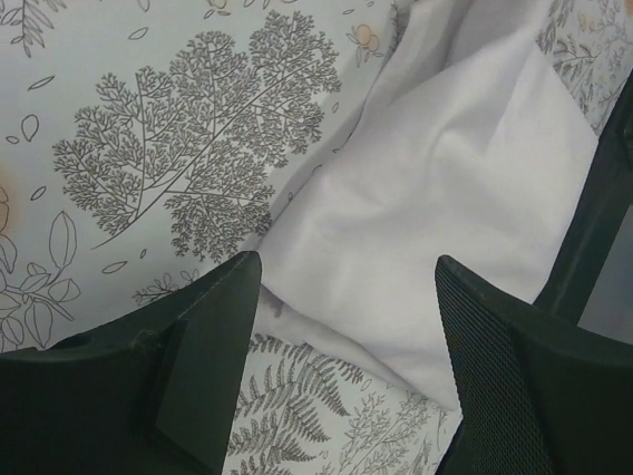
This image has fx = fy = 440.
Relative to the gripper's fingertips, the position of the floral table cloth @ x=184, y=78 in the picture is higher.
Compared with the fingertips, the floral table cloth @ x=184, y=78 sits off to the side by 63 mm to the left.
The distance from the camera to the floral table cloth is 171 mm.
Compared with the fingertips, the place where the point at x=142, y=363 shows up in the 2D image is lower.
